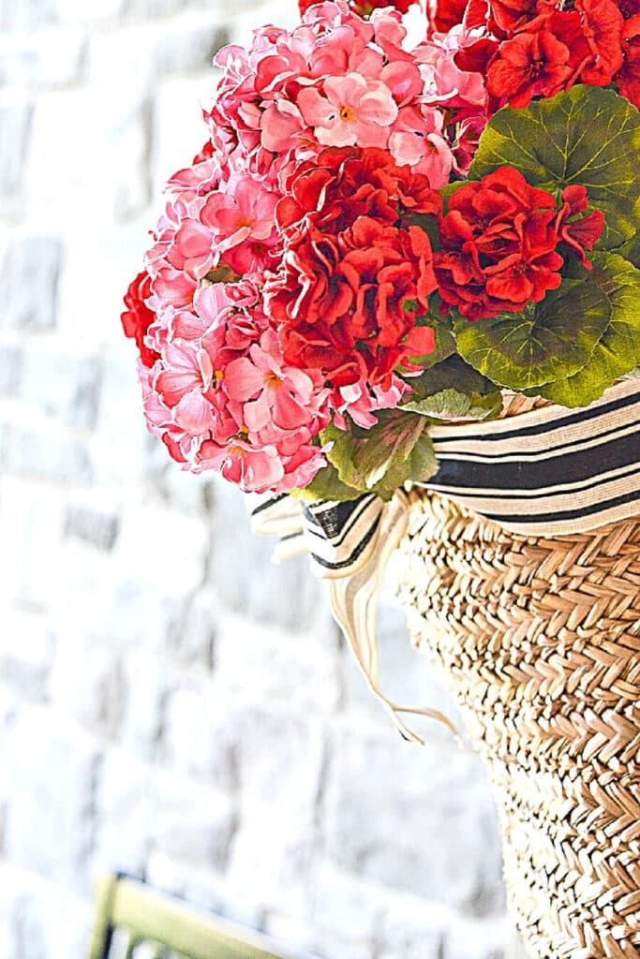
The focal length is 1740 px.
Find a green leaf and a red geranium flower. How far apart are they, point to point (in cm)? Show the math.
Green leaf: pixel (538, 337), depth ≈ 87.0 cm
Red geranium flower: pixel (354, 267), depth ≈ 82.4 cm
Offset in the image plane ≈ 9.8 cm
Depth offset = 87.0 − 82.4 = 4.6 cm
Total distance = √(offset in the image plane² + depth offset²) = √(9.8² + 4.6²) = 10.8 cm
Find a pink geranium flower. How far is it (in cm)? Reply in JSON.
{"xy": [242, 223], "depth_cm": 87.3}
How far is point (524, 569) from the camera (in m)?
1.023
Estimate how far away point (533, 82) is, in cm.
87.4
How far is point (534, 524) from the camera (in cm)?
100.0
